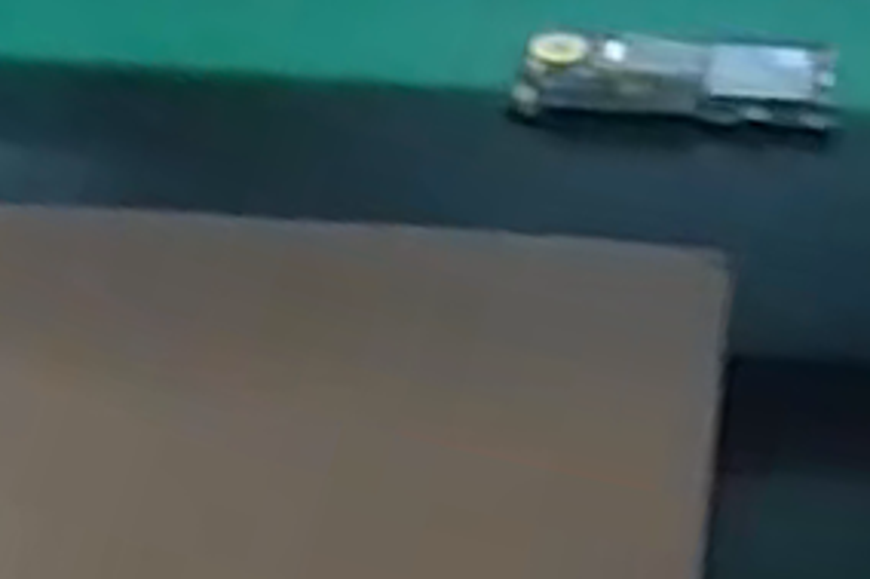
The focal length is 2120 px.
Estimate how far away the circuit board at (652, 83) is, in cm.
84.6
